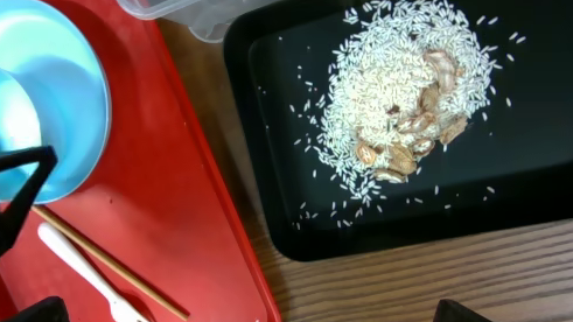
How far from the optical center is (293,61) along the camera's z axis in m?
0.304

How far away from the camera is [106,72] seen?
325 mm

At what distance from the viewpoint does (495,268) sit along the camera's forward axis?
30.5 centimetres

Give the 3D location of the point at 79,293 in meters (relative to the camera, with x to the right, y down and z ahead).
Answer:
(-0.211, 0.135, 0.361)

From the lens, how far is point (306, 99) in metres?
0.306

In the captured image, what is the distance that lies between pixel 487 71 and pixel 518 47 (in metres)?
0.025

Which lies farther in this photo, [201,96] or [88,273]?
[88,273]

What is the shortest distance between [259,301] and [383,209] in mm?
136

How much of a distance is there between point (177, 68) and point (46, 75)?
0.127 m

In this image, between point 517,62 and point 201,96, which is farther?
point 201,96

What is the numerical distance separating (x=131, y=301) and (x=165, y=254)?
0.065 meters

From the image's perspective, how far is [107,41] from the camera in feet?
1.054

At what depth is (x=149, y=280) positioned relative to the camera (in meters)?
0.347

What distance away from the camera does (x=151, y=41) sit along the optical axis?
31.5 centimetres

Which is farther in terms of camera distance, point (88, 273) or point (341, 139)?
point (88, 273)

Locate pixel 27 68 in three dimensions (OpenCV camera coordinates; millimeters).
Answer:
(-239, -86, 329)

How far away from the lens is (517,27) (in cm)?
27.9

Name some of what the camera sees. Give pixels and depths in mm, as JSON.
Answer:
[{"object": "round pale-blue plate", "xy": [56, 50], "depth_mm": 322}, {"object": "whitish food scraps", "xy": [393, 98], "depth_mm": 290}]
